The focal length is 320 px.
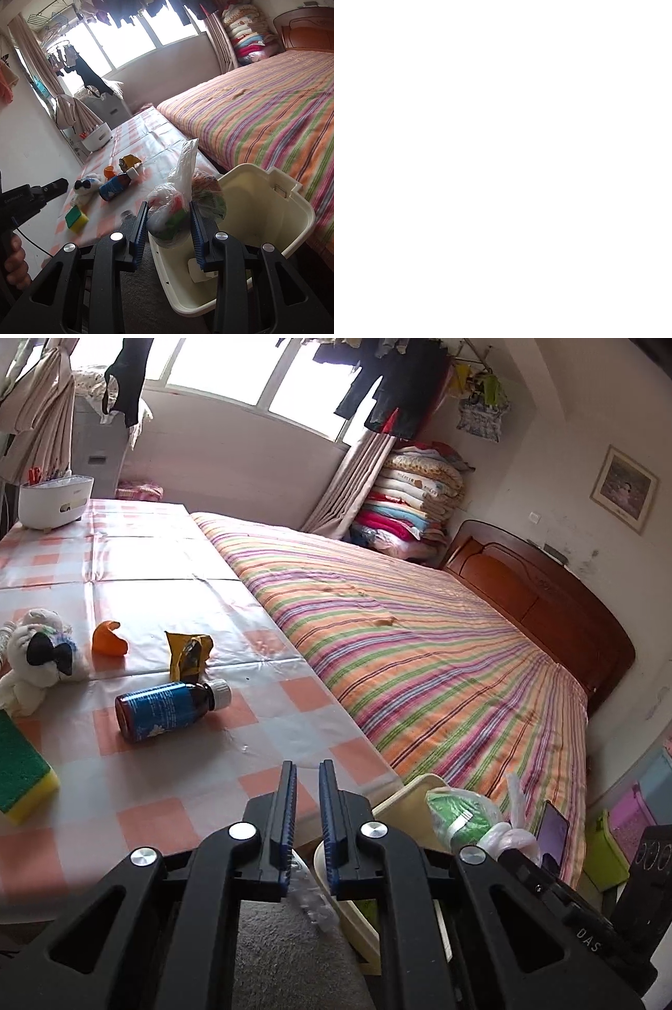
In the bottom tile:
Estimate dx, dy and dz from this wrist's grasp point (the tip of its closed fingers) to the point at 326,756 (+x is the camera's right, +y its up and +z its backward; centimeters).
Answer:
(0.2, -4.6, -20.1)

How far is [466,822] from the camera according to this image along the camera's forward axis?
203mm

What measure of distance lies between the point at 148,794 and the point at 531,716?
84.3 cm

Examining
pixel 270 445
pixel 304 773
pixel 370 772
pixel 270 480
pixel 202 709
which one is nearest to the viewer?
pixel 202 709

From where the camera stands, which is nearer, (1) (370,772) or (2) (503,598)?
(1) (370,772)

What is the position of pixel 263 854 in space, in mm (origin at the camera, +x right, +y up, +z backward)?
(-18, -46, -70)

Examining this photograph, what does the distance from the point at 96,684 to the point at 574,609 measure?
2.501 meters

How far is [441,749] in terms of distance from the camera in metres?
0.447

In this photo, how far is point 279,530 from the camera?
1.066 meters

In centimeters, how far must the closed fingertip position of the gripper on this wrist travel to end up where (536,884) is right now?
17.0

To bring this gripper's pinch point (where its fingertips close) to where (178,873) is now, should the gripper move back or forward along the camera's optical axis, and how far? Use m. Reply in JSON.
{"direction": "back", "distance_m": 0.066}

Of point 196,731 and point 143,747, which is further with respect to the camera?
point 196,731

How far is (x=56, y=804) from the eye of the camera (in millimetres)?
154

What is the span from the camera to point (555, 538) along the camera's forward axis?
1.808 m

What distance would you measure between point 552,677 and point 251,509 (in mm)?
2325

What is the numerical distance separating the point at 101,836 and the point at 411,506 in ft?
8.504

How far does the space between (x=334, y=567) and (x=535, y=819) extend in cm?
80.5

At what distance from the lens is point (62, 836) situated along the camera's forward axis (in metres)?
0.139

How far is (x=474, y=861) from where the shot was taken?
0.212ft

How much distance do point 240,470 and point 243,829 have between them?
2.453 m

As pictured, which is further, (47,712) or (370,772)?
(370,772)

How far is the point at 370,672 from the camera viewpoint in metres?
0.537

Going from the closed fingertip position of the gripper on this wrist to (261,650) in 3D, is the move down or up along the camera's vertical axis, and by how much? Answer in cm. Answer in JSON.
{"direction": "up", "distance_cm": 7.4}

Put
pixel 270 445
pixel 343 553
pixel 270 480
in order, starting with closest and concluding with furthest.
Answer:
pixel 343 553 < pixel 270 445 < pixel 270 480

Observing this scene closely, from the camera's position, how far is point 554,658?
1844mm

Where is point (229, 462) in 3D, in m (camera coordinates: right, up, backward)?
(-0.711, 1.505, -1.792)

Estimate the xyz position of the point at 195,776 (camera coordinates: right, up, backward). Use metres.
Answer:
(-0.119, -0.087, -0.242)
